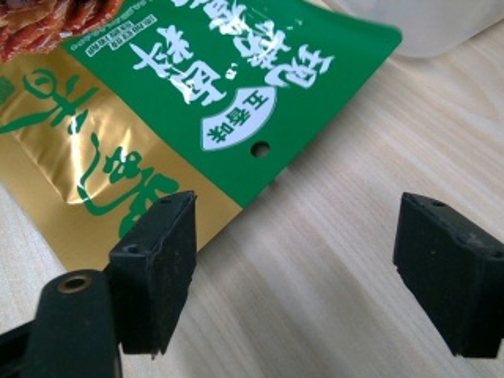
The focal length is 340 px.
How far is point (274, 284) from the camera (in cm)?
12.6
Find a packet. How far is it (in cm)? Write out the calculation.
Pixel: (175, 103)
Edges: (10, 188), (394, 29)
Size in pixels = √((394 − 10)² + (188 − 29)²) = 416 px
Actual size ≈ 18.4 cm
Distance from the camera = focal length × actual size / size in pixels = 340 × 18.4 / 416 = 15.0 cm
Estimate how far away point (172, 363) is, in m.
0.116
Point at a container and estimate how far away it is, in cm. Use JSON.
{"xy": [438, 24], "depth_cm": 14.7}
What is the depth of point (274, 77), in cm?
15.5
